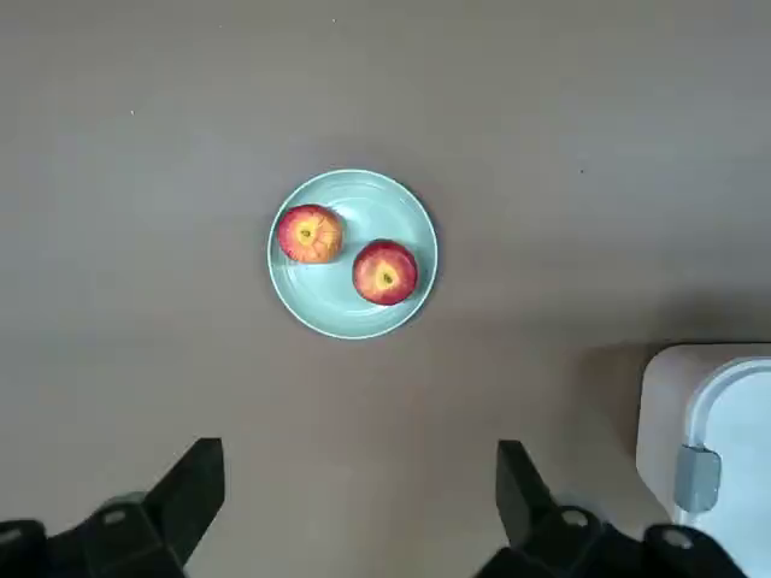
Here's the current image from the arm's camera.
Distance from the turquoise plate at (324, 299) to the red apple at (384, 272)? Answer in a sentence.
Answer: The actual distance between the red apple at (384, 272) and the turquoise plate at (324, 299) is close to 10.9 cm.
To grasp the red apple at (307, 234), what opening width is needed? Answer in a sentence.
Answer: The breadth of the red apple at (307, 234) is about 7.0 cm.
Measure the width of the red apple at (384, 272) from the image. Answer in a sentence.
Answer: The true width of the red apple at (384, 272) is 6.9 cm.
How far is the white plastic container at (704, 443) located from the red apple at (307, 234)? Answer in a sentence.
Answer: The real-world distance between the white plastic container at (704, 443) and the red apple at (307, 234) is approximately 44.9 cm.
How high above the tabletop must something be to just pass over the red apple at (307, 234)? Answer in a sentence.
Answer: The top of the red apple at (307, 234) is 6.7 cm above the tabletop.
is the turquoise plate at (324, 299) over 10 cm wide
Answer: Yes.
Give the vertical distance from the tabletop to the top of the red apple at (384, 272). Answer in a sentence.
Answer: The top of the red apple at (384, 272) is 7.4 cm above the tabletop.
